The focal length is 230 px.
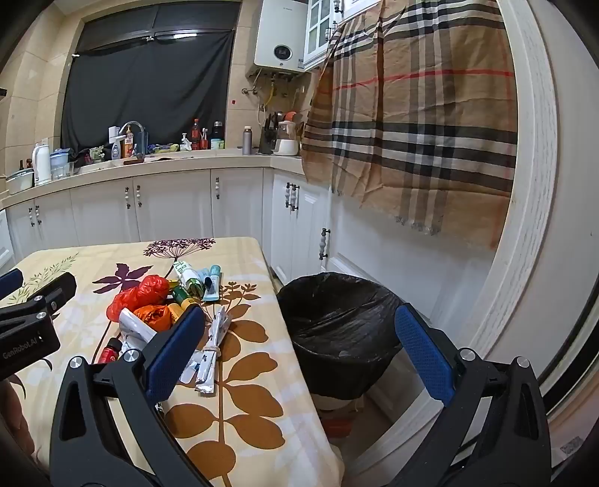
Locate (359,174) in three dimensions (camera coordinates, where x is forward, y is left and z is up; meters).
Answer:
(0.532, -0.142, 0.163)

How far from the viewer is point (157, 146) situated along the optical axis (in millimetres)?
1363

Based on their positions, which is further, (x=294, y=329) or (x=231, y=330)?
(x=294, y=329)

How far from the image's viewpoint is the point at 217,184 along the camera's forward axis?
1147mm

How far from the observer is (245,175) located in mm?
1202

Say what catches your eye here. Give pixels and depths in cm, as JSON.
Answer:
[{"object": "black-lined trash bin", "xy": [337, 330], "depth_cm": 49.9}]

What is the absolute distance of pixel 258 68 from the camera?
1.235 meters

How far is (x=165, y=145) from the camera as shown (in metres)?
1.401

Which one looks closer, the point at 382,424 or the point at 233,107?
the point at 382,424

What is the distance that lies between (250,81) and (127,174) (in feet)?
3.791

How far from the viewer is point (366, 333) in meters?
0.462

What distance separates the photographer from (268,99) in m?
1.534

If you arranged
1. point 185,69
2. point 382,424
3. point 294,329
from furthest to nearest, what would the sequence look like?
point 185,69
point 382,424
point 294,329

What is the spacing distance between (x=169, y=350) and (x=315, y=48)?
158.0cm

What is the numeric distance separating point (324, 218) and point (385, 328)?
47.1 centimetres

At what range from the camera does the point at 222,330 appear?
244 millimetres

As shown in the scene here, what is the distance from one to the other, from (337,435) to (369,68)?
981mm

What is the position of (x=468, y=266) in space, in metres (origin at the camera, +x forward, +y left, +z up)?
(0.353, -0.319, -0.048)
